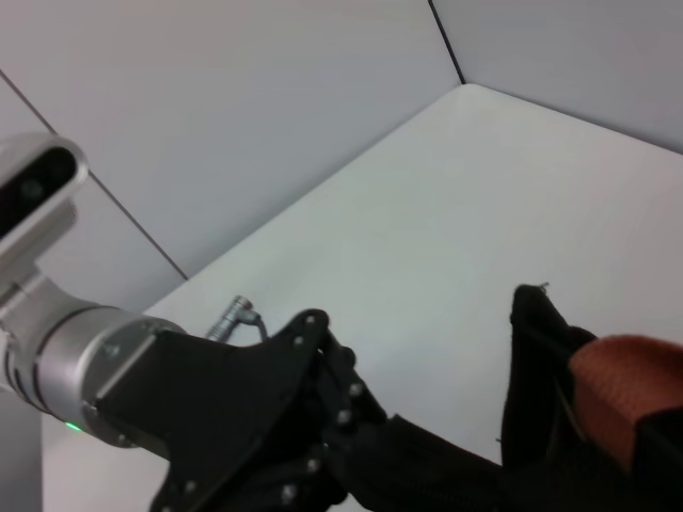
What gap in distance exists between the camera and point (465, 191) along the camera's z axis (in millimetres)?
613

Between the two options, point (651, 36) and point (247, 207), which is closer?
point (651, 36)

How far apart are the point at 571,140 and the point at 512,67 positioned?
0.115 meters

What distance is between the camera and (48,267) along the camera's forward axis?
70.3 cm

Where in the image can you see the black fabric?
(534, 341)

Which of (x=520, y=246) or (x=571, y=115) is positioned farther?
(x=571, y=115)

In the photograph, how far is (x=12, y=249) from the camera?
10.65 inches

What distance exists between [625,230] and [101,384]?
385 mm

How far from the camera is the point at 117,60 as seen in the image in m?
0.633

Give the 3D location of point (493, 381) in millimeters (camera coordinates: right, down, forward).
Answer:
(99, 85, 444)

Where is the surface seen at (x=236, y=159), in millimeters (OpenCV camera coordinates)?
(-126, -110, 723)

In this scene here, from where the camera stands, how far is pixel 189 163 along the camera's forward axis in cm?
70.5

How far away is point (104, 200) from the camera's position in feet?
2.266

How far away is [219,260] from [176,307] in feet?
0.235

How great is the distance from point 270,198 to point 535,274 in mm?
362

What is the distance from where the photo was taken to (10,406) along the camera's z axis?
76.1cm

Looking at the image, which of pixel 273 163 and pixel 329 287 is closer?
pixel 329 287

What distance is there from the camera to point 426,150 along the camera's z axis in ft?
2.298
